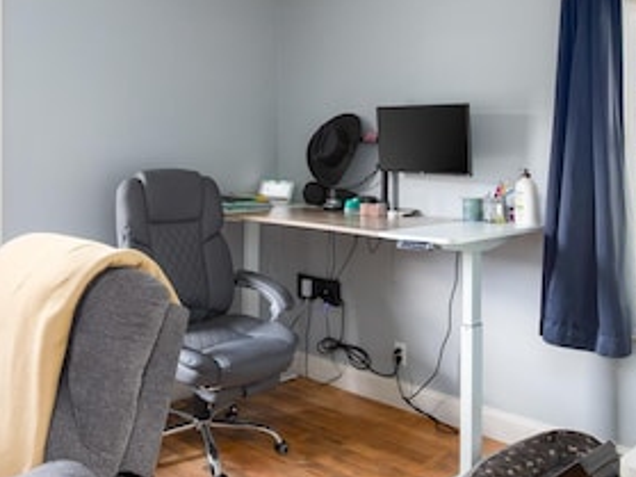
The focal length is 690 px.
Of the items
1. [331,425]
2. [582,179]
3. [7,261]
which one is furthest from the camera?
[331,425]

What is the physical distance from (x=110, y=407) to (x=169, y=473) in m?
1.46

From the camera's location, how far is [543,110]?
3.03m

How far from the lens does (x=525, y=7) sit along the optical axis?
3.02 metres

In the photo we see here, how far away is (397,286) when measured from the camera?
359 centimetres

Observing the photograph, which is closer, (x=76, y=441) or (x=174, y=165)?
(x=76, y=441)

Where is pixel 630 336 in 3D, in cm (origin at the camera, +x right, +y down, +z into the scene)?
(117, 35, 285)

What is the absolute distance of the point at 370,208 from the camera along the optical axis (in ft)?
10.8

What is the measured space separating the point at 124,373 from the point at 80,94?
193 cm

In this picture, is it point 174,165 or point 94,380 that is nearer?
point 94,380

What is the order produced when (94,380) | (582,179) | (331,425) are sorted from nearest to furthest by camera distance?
(94,380) < (582,179) < (331,425)

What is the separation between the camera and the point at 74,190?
10.0 feet

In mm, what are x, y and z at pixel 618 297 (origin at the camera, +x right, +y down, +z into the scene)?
(1124, 205, 2807)

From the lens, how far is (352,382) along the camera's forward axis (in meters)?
3.81

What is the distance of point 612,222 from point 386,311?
124 cm

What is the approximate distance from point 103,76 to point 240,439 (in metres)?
1.75

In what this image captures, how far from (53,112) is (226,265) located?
106 centimetres

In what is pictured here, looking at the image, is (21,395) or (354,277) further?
(354,277)

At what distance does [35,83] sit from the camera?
2.85 meters

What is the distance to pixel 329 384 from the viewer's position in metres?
3.89

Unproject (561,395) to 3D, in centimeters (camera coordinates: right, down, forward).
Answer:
(100, 64, 313)

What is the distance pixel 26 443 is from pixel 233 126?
2.47 m

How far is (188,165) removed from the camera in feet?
11.7
